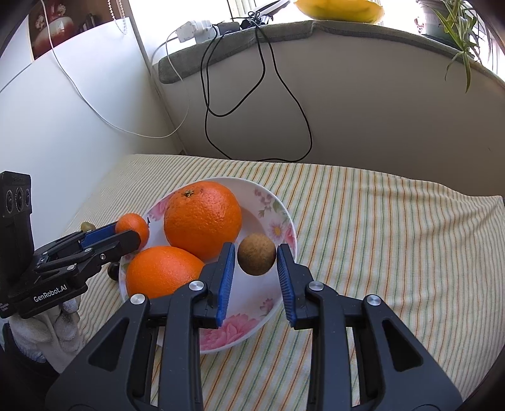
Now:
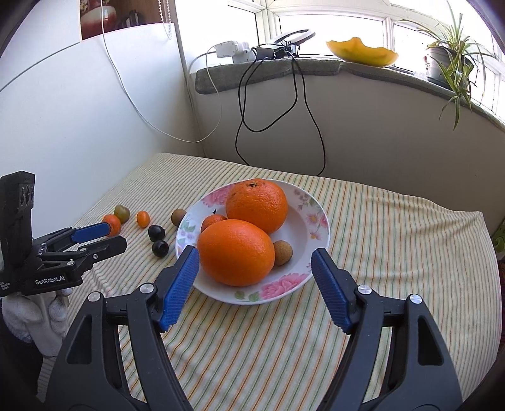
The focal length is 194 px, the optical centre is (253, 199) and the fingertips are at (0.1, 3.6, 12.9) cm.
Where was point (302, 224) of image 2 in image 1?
[265, 238]
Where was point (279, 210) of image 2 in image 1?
[222, 226]
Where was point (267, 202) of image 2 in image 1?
[203, 219]
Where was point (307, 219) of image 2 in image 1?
[270, 232]
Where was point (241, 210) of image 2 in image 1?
[173, 231]
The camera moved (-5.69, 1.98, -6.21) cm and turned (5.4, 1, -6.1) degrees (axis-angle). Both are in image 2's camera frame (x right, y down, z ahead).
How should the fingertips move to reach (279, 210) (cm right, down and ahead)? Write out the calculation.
Match in image 1: (222, 226)
Lens distortion: small
Corrected for the turn = (222, 226) rotated by (-5.4, -1, 6.1) degrees = (214, 241)
Shift in x = 214 - 279 = -65 px
Pixels from centre = 214 - 253 = -39 px
Depth = (focal length * move right - pixels from centre * move ahead) / shift = (194 * (-5.69) - (-39) * (-6.21)) / (-65) = (-1103.86 - 242.19) / (-65) = -1346.05 / (-65) = 20.7 cm
Right of the camera = (x - centre x) * depth / focal length = (279 - 253) * 20.7 / 194 = 2.8 cm
Down from the camera = (y - centre y) * depth / focal length = (210 - 199) * 20.7 / 194 = 1.2 cm
From the fingertips = (right, down, depth) - fingertips = (2.8, 1.2, 20.7) - (0.1, 3.6, 12.9) = (2.7, -2.4, 7.8) cm
Between the fingers? no
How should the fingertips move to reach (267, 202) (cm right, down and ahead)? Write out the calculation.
Match in image 1: (203, 219)
Lens distortion: small
Corrected for the turn = (203, 219) rotated by (-5.4, -1, 6.1) degrees = (196, 232)
Shift in x = 196 - 267 = -71 px
Pixels from centre = 196 - 253 = -57 px
Depth = (focal length * move right - pixels from centre * move ahead) / shift = (194 * (-5.69) - (-57) * (-6.21)) / (-71) = (-1103.86 - 353.97) / (-71) = -1457.83 / (-71) = 20.5 cm
Right of the camera = (x - centre x) * depth / focal length = (267 - 253) * 20.5 / 194 = 1.5 cm
Down from the camera = (y - centre y) * depth / focal length = (202 - 199) * 20.5 / 194 = 0.3 cm
From the fingertips = (right, down, depth) - fingertips = (1.5, 0.3, 20.5) - (0.1, 3.6, 12.9) = (1.4, -3.3, 7.6) cm
Between the fingers? no
